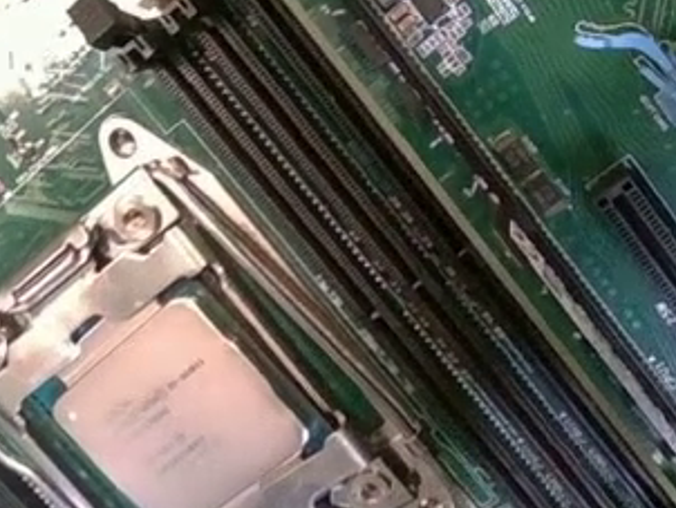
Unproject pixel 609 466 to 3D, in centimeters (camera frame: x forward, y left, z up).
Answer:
(16.6, -5.2, -4.1)

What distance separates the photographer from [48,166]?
0.572 ft

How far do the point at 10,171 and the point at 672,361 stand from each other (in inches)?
5.21

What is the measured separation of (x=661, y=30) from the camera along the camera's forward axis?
144 mm

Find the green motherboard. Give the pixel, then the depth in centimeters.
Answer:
(583, 90), 14.9 centimeters

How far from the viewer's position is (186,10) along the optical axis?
144mm

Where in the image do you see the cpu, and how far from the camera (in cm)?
[180,412], 17.6 cm

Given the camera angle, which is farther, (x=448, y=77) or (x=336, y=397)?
(x=336, y=397)

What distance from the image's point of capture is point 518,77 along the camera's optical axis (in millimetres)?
151

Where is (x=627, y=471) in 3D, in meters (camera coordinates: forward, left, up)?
(0.165, -0.056, -0.042)

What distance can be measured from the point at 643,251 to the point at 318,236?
57 mm

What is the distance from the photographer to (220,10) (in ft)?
0.507

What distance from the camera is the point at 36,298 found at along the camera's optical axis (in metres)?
0.177

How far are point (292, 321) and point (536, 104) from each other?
0.200 feet

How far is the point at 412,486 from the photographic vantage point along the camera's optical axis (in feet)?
0.580

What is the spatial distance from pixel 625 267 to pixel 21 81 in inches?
4.62

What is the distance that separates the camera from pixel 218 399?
17.3cm

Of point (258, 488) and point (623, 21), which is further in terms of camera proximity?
point (258, 488)
